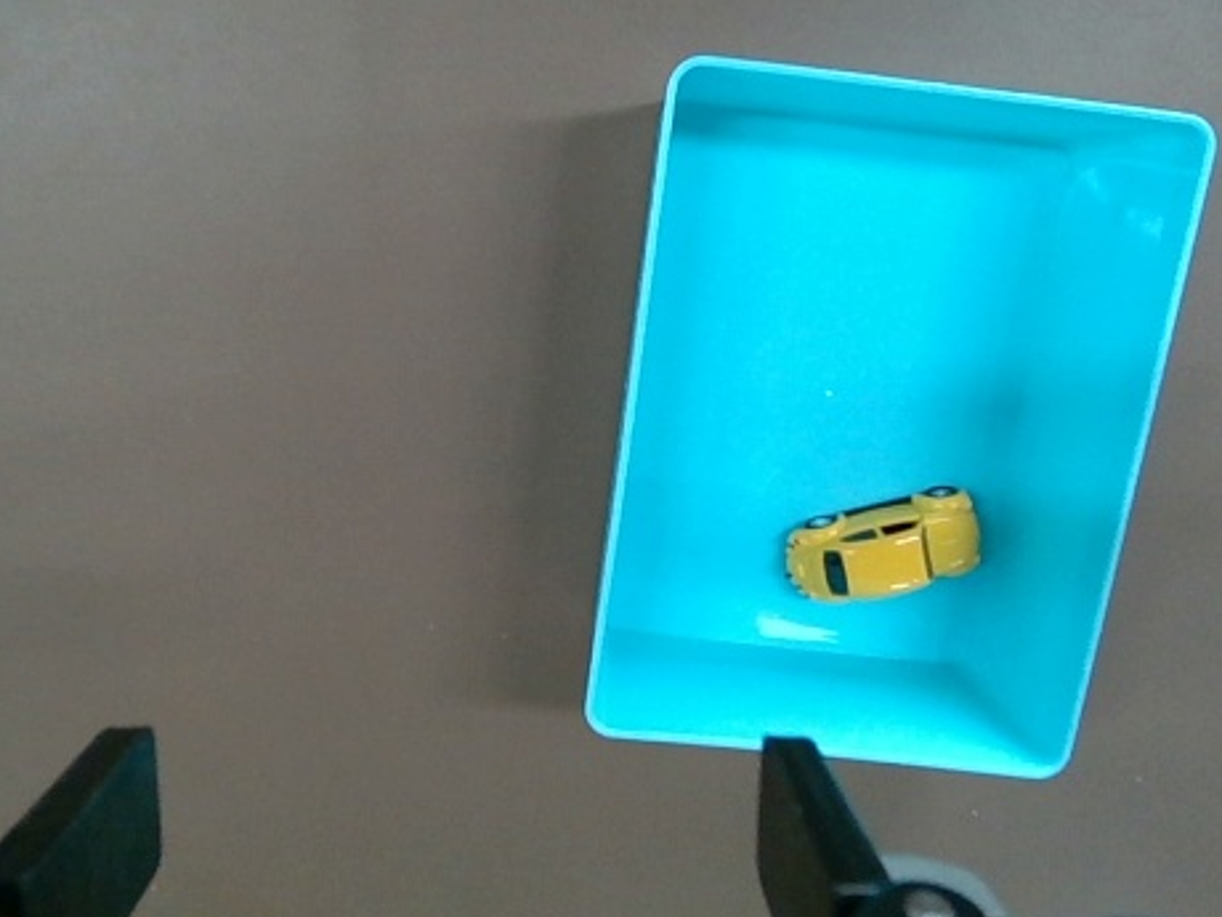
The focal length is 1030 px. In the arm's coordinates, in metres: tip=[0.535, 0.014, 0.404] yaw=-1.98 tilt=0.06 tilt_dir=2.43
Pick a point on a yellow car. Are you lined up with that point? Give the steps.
Yellow car: pixel (880, 551)
Where the gripper would land: (521, 365)
Gap right in the image ≈ 0.192 m
Gap up in the image ≈ -0.098 m
Image right, in the arm's axes = (cos(yaw), sin(yaw)) = (cos(-1.98), sin(-1.98)) = (-0.398, -0.917)
Image up, in the arm's axes = (-sin(yaw), cos(yaw)) = (0.917, -0.398)
Move = gap right × image right + gap up × image up = 0.192 × (-0.398, -0.917) + (-0.098) × (0.917, -0.398) = (-0.166, -0.137) m
Target = tip + move = (0.535, 0.014) + (-0.166, -0.137) = (0.369, -0.123) m
Length of the move = √((-0.166)² + (-0.137)²) = 0.215 m
Lined up (within 0.02 m)? 0.215 ≥ 0.02, so no
